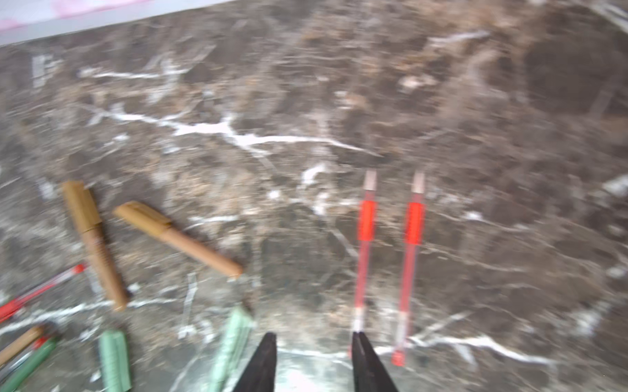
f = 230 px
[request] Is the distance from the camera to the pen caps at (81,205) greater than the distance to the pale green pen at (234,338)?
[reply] Yes.
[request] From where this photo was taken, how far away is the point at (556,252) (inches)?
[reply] 6.6 inches.
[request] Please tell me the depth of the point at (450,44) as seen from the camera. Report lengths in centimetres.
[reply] 18.9 centimetres.
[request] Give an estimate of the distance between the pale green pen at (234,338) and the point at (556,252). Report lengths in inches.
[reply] 9.9 inches.
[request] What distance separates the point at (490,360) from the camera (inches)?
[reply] 6.7 inches.
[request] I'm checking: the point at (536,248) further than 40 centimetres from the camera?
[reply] No.
